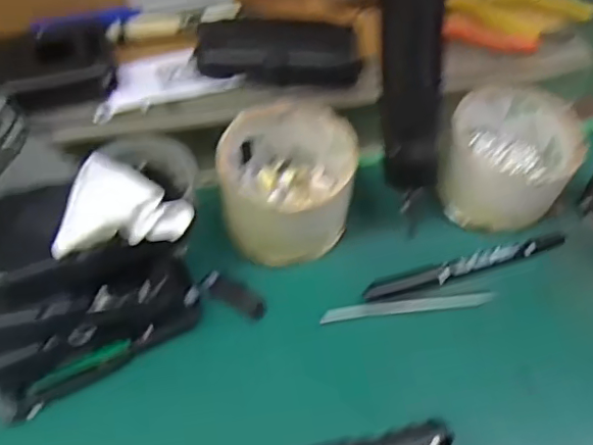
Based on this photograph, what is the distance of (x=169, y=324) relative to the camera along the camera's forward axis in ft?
1.085

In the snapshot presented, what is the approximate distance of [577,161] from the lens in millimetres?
364

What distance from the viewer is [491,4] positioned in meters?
0.418

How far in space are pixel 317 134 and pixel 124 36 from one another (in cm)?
14.7

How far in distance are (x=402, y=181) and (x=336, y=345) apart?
0.105m

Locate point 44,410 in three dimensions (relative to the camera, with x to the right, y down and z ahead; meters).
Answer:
(-0.135, 0.101, 0.313)

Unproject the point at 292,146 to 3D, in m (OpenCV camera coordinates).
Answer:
(-0.003, -0.051, 0.391)

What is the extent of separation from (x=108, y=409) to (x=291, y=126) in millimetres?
202

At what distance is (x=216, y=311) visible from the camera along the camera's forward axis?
34.2cm

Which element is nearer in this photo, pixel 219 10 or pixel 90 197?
pixel 90 197

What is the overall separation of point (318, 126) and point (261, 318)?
131mm

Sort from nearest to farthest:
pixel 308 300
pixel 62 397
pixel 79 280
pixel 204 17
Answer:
1. pixel 79 280
2. pixel 62 397
3. pixel 308 300
4. pixel 204 17

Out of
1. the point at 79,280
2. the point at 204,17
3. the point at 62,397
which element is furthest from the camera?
the point at 204,17

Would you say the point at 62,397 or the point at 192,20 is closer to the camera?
the point at 62,397

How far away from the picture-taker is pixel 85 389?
12.28 inches

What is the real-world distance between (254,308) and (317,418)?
0.237 feet

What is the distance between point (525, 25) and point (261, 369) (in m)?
0.293

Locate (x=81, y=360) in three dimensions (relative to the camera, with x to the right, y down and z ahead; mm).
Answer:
(-117, 75, 315)

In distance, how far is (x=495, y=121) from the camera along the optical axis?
0.403 m

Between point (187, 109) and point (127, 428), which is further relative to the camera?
point (187, 109)

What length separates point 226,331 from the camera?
1.101ft

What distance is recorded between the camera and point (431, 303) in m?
0.351

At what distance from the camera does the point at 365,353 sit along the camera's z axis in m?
0.337
